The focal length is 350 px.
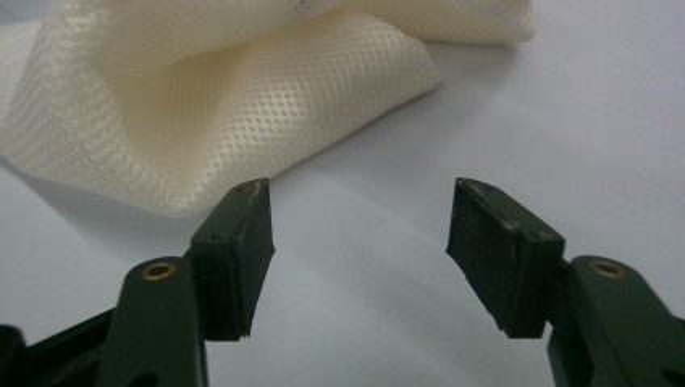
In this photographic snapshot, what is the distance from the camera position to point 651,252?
0.144m

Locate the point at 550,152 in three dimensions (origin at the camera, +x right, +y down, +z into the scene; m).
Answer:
(0.104, -0.020, 0.175)

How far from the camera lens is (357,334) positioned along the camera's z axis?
0.471 ft

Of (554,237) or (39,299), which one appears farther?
(39,299)

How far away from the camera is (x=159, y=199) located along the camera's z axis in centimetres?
15.4

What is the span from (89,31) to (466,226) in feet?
0.472

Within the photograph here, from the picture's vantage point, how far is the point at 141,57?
14.4 centimetres

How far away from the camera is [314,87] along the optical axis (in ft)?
0.561

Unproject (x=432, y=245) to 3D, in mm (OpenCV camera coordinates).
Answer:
(41, 24, 158)

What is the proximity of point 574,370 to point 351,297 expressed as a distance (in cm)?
9.6

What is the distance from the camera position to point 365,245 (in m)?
0.163

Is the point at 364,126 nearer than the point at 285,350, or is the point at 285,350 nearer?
the point at 285,350

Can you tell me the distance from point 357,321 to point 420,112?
0.389 feet

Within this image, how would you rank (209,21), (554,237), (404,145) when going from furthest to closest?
(404,145), (209,21), (554,237)

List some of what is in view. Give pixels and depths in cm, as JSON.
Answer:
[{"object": "cloth", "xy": [226, 89], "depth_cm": 18.2}]

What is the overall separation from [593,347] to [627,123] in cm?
17.2

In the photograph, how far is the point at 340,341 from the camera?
143mm

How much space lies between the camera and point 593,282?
6.4cm
